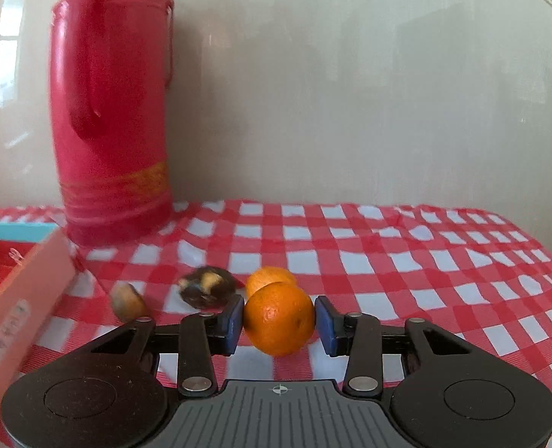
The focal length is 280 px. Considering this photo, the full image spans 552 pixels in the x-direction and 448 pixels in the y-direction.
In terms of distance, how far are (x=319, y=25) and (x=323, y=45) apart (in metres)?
0.031

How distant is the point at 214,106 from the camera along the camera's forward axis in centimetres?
36.0

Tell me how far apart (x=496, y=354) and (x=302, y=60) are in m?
0.399

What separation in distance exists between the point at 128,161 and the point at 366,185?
0.331m

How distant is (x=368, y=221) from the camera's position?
35.4 centimetres

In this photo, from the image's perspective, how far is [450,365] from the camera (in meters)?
0.059

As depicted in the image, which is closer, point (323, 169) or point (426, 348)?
point (426, 348)

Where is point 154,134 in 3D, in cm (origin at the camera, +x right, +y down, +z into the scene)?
(-13.2, -9.8, 27.8)

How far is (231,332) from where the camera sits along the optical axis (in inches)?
3.89

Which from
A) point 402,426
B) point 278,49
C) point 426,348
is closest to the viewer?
point 402,426

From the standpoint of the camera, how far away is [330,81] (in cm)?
35.1

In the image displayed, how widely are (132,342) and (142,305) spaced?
0.122 metres

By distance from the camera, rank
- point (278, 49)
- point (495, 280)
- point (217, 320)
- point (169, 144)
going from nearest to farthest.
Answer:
point (217, 320) → point (495, 280) → point (278, 49) → point (169, 144)

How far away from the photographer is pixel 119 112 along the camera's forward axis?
9.01 inches

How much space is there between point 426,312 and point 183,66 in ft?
1.339

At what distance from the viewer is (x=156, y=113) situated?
275mm

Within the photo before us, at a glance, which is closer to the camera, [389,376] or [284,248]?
[389,376]

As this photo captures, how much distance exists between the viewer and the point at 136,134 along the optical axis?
0.834 feet

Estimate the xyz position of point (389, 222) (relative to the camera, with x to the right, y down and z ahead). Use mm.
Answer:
(149, -3, 353)

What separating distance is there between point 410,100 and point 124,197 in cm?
40.3

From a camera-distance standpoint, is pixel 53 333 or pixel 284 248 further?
pixel 284 248

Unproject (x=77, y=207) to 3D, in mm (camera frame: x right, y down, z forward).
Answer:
(-215, -20, 252)

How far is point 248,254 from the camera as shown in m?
0.280
